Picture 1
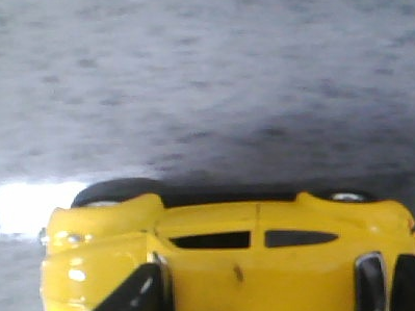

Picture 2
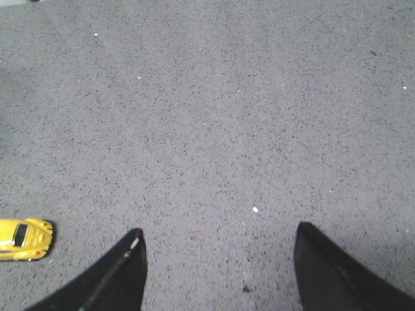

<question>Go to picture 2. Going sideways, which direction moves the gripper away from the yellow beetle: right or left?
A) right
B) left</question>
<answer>A</answer>
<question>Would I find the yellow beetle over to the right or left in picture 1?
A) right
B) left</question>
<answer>A</answer>
